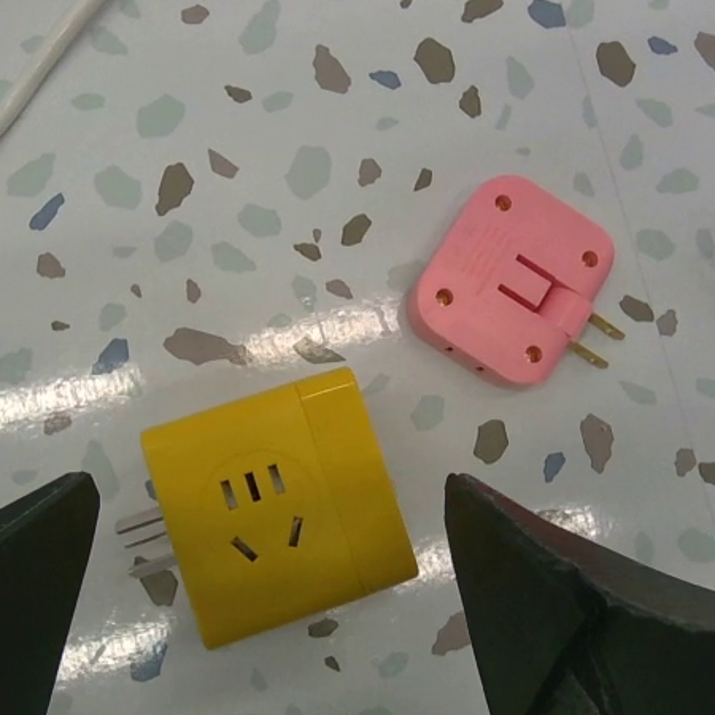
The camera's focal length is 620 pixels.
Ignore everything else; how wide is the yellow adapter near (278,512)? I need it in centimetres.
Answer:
5.7 centimetres.
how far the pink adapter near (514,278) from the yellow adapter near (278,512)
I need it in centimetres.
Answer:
11.7 centimetres.
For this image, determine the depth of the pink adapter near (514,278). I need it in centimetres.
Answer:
21.0 centimetres.
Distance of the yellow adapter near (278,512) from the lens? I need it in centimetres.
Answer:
15.6 centimetres.
